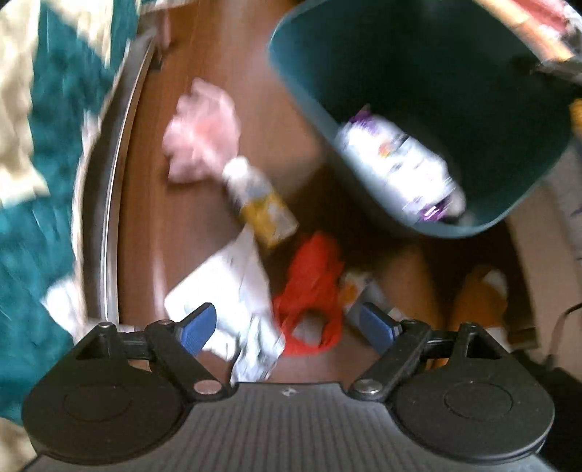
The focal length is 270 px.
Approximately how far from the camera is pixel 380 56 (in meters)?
0.269

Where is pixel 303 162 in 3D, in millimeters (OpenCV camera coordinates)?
(25, -131, 434)

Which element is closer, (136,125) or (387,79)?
(387,79)

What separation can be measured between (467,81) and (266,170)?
320 mm

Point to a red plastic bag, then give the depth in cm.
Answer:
[313, 287], 29.7 cm

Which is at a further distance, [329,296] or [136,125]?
[136,125]

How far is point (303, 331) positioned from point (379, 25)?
0.387 m

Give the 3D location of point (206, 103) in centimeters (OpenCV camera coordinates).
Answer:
(-11.3, -19.0, 32.8)

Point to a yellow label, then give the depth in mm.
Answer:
(260, 203), 341 mm

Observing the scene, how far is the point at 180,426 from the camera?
43mm

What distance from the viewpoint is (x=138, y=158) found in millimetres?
377

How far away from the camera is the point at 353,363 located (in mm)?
338

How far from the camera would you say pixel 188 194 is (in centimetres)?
37.4

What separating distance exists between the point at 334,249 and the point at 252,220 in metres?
0.108

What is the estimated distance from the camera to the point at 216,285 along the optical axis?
328 millimetres

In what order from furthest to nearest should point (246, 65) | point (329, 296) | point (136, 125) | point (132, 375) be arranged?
point (246, 65), point (136, 125), point (329, 296), point (132, 375)

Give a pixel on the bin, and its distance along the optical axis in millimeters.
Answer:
(455,73), 239 millimeters

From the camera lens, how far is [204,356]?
30.6 cm

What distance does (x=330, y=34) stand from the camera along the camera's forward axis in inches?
8.13

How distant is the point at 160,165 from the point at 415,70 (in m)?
0.398
